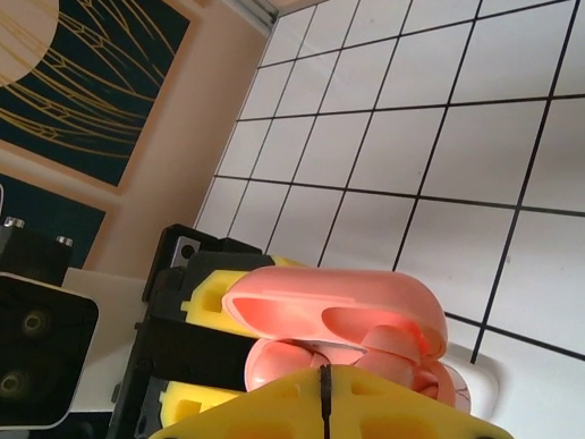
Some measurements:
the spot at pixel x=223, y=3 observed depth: 80.5 centimeters
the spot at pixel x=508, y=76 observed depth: 40.4 centimeters
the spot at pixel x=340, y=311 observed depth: 10.9 centimeters
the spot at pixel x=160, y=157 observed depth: 76.6 centimeters
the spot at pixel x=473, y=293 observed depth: 35.7 centimeters
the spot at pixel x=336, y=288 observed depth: 10.4 centimeters
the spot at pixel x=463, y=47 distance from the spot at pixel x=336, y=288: 43.5 centimeters
